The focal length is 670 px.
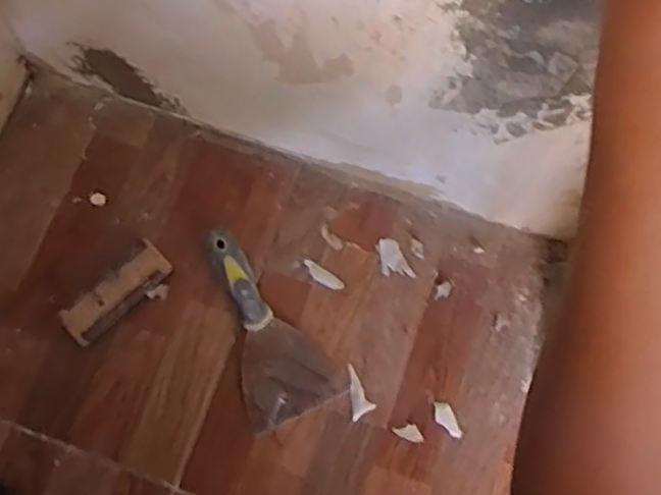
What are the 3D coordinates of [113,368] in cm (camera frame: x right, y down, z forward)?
(-21.8, 12.2, 67.2)

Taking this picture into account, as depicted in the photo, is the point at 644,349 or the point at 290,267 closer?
the point at 644,349

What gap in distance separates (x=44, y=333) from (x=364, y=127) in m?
0.385

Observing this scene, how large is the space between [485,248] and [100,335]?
410mm

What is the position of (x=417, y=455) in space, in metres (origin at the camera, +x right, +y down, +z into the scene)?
(0.085, 0.203, 0.649)

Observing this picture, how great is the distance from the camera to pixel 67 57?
2.280ft

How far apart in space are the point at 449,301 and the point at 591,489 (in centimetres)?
41.0

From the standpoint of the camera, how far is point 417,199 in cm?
71.4

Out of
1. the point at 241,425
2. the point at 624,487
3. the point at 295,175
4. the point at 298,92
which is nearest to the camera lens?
the point at 624,487

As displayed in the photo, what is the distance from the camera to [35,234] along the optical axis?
71.6 cm

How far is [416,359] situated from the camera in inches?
26.48

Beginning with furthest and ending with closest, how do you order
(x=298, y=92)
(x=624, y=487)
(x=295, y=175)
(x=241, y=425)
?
(x=295, y=175)
(x=241, y=425)
(x=298, y=92)
(x=624, y=487)

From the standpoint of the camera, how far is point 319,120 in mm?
638

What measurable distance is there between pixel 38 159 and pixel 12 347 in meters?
0.205

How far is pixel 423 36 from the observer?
45.8 centimetres

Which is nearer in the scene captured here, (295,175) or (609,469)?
(609,469)

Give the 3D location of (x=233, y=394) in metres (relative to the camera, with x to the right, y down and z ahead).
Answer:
(-0.097, 0.147, 0.666)

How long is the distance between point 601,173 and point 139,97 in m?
0.571

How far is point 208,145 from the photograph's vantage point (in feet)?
2.383

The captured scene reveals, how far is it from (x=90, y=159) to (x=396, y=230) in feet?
1.128

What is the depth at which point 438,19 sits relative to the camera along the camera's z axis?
43.7 cm

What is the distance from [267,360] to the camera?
0.665 m

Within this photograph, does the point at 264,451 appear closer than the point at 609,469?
No
